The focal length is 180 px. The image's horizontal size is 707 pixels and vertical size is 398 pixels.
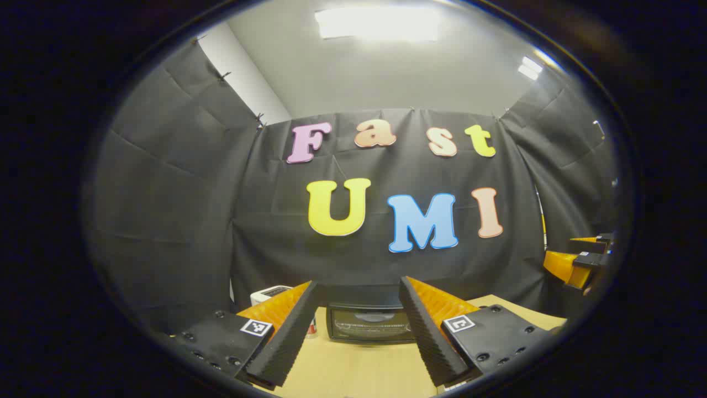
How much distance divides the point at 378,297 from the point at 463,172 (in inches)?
37.65

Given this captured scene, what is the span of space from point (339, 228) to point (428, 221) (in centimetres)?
46.5

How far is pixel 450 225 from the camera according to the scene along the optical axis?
839 millimetres

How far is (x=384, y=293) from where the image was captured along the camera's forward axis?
74.0cm

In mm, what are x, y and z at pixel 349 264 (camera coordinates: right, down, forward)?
(-20, 357, 841)

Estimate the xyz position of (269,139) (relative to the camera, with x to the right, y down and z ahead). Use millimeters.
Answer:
(-705, -597, 1279)

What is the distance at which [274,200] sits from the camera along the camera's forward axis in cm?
101.5

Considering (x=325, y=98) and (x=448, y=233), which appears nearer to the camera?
(x=448, y=233)

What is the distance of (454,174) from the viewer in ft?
3.115

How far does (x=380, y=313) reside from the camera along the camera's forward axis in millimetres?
440

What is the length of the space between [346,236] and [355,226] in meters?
0.079

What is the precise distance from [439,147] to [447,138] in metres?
0.135

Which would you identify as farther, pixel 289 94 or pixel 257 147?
pixel 289 94

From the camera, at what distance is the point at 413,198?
36.33 inches

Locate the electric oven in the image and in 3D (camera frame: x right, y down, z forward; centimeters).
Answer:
(369,323), at (5.0, 44.6, 44.3)

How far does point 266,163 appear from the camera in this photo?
116.0cm

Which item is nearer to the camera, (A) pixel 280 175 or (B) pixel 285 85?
(A) pixel 280 175

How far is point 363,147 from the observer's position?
3.621 ft
